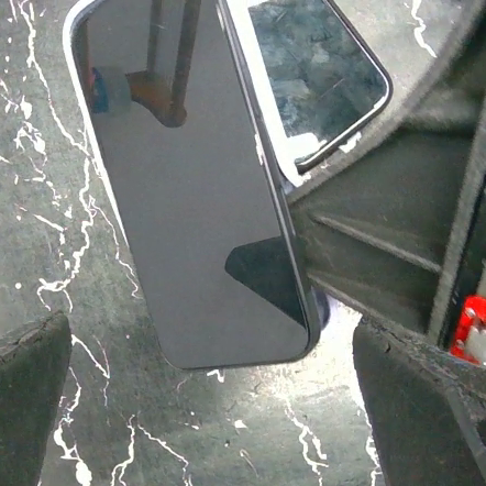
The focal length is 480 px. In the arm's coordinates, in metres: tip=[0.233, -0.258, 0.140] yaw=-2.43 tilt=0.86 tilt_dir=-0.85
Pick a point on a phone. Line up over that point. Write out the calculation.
Phone: at (200, 187)
Going straight down, the gripper lands at: (212, 316)
Gap right in the image ≈ -0.004 m
Gap up in the image ≈ 0.046 m
Image right, in the arm's axes = (cos(yaw), sin(yaw)) = (cos(-2.43), sin(-2.43)) = (-0.757, -0.653)
Image up, in the arm's axes = (-sin(yaw), cos(yaw)) = (0.653, -0.757)
Move = gap right * image right + gap up * image up = -0.004 * (-0.757, -0.653) + 0.046 * (0.653, -0.757) = (0.033, -0.032) m
New position = tip + move = (0.233, -0.258) + (0.033, -0.032) = (0.266, -0.290) m
Distance to move = sqrt(0.033^2 + (-0.032)^2) = 0.046 m
Already lined up (within 0.02 m)? 0.046 >= 0.02, so no
